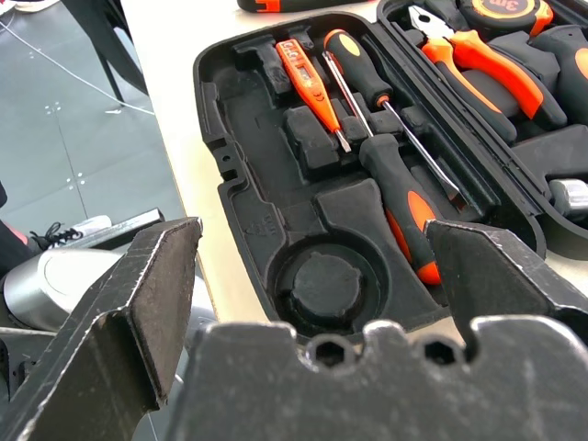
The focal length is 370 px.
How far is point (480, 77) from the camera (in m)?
0.249
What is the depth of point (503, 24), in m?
0.266
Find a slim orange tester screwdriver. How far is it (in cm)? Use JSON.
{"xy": [303, 73], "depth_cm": 25.4}
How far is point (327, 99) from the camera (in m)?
0.238
